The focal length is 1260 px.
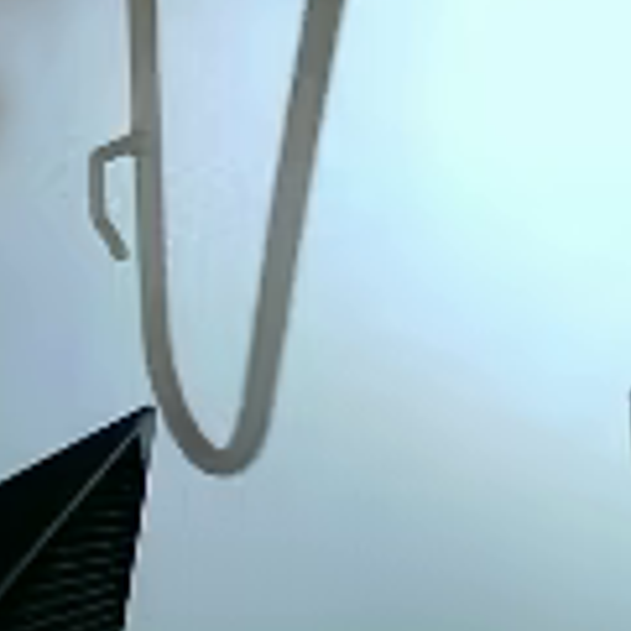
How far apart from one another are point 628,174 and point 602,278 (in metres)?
0.023

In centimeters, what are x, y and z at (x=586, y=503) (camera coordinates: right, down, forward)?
(6.0, 4.2, 27.9)

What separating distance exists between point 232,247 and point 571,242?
80mm

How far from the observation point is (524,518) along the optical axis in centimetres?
28.6

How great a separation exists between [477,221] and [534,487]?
6.2 cm

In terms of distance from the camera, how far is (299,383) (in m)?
0.299

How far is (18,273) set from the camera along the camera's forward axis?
316mm

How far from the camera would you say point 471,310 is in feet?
0.920

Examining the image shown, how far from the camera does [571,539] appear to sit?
282 millimetres

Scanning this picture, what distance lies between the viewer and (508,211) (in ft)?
0.896

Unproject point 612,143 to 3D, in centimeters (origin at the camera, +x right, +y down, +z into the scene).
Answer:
(6.3, -3.7, 26.3)

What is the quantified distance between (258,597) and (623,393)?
0.350ft

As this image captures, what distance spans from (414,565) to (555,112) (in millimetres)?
112

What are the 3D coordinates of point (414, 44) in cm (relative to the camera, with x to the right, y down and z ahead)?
(2.2, -6.0, 27.3)

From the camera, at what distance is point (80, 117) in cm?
30.0

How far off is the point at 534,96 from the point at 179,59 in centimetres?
8.3

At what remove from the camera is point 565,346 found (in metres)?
0.275

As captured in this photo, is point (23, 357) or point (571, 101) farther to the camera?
point (23, 357)

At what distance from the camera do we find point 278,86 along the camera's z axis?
0.284 m
